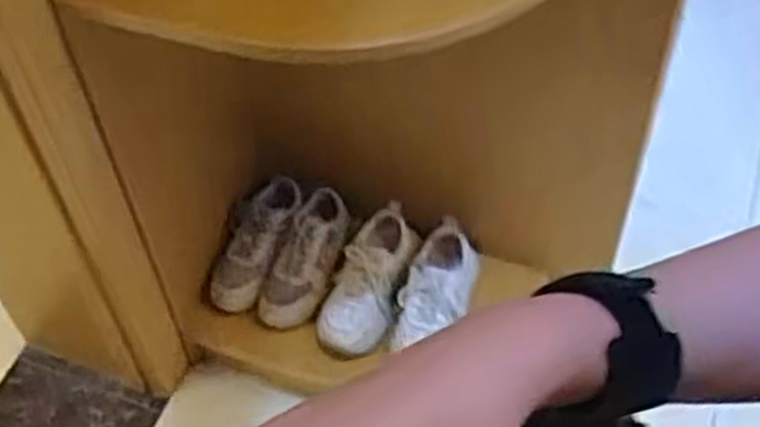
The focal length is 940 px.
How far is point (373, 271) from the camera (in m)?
1.377
